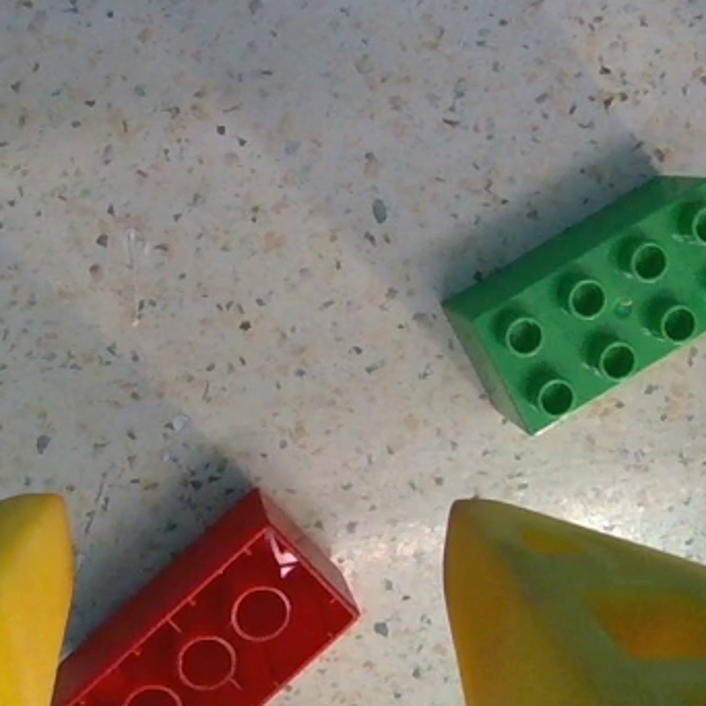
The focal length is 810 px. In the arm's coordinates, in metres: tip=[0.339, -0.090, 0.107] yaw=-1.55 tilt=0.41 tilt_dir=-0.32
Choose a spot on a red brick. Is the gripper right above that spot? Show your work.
Red brick: pixel (205, 651)
Going straight down, the gripper lands at: (199, 359)
Offset right in the image ≈ 0.000 m
Offset up in the image ≈ -0.060 m
Image right, in the arm's axes = (cos(yaw), sin(yaw)) = (cos(-1.55), sin(-1.55)) = (0.021, -1.000)
Image up, in the arm's axes = (-sin(yaw), cos(yaw)) = (1.000, 0.021)
Move = offset right × image right + offset up × image up = 0.000 × (0.021, -1.000) + (-0.060) × (1.000, 0.021) = (-0.060, -0.001) m
Goal = tip + move = (0.339, -0.090) + (-0.060, -0.001) = (0.279, -0.091) m
Length of the move = √((-0.060)² + (-0.001)²) = 0.060 m
Lined up (within 0.02 m)? 0.060 ≥ 0.02, so no
